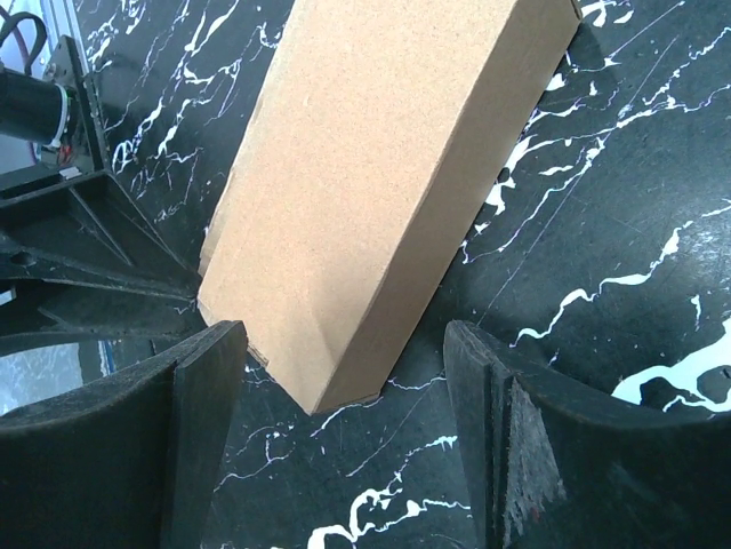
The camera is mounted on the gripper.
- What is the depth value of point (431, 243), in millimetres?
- 175 millimetres.
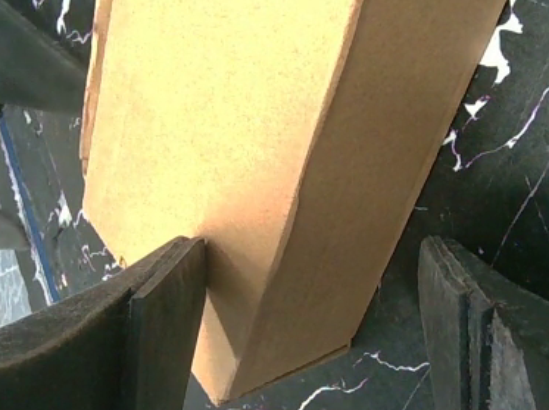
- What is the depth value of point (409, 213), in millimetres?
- 157 millimetres.
